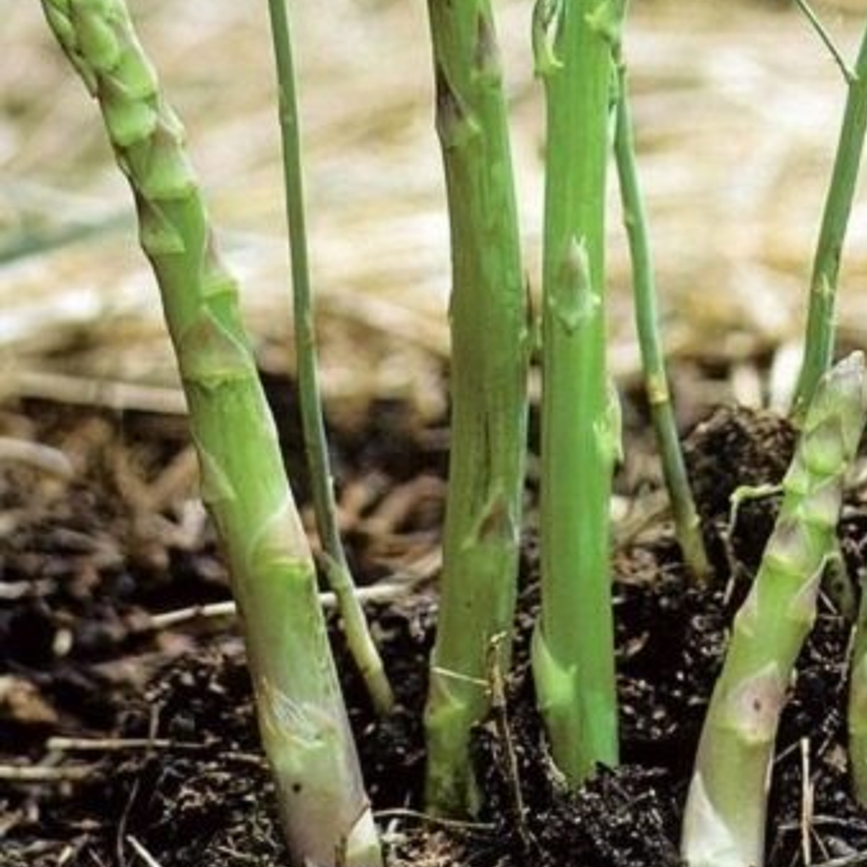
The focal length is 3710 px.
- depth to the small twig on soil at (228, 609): 0.883m
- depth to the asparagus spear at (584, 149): 0.681m
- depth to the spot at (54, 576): 0.933m
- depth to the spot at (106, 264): 1.118m
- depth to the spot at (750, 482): 0.775m
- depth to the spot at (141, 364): 1.061m
